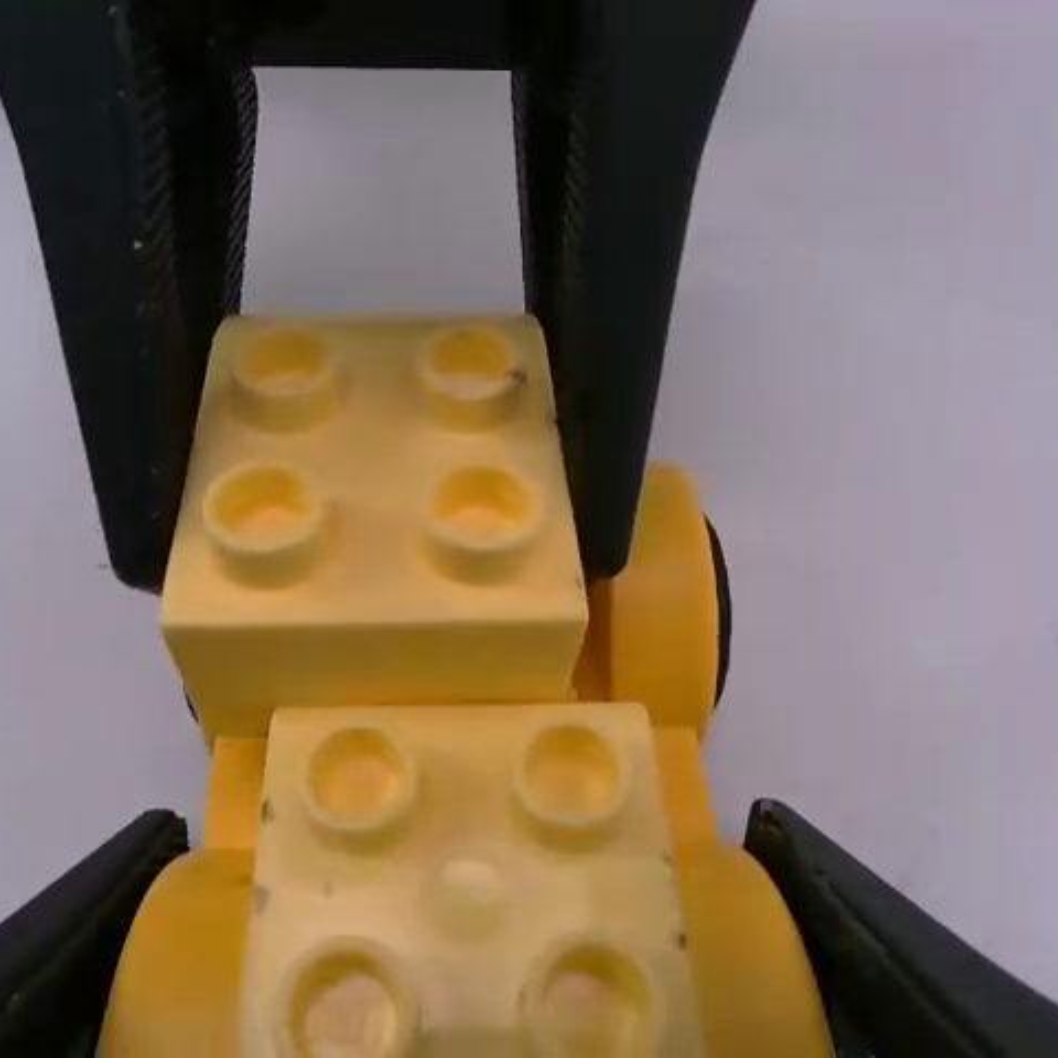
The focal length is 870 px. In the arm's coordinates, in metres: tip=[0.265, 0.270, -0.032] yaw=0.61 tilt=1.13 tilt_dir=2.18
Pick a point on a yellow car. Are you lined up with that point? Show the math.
Yellow car: pixel (181, 959)
Going straight down, the gripper lands at: (460, 856)
Offset right in the picture ≈ -0.021 m
Offset up in the picture ≈ -0.016 m
Picture right, in the arm's axes = (cos(yaw), sin(yaw)) = (cos(0.61), sin(0.61)) = (0.820, 0.573)
Picture up, in the arm's axes = (-sin(yaw), cos(yaw)) = (-0.573, 0.820)
Move = offset right × picture right + offset up × picture up = -0.021 × (0.820, 0.573) + (-0.016) × (-0.573, 0.820) = (-0.008, -0.025) m
Target = tip + move = (0.265, 0.270) + (-0.008, -0.025) = (0.257, 0.245) m
Distance to move = √((-0.008)² + (-0.025)²) = 0.026 m
Lined up (within 0.02 m)? 0.026 ≥ 0.02, so no
